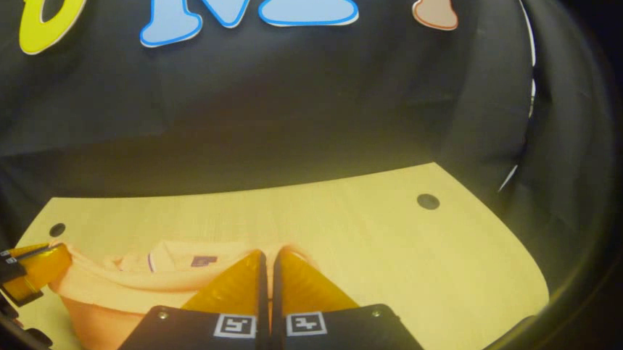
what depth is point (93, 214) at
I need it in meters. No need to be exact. Point (93, 214) sits about 0.33 m away.
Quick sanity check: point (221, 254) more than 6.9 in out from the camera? yes
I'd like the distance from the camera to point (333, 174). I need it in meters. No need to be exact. The depth is 0.50 m.
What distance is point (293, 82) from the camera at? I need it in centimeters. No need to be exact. Roughly 35 cm from the viewpoint.
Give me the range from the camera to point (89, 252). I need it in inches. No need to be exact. Somewhere near 10 in.
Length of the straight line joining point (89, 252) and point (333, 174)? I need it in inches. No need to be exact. About 21 in apart.
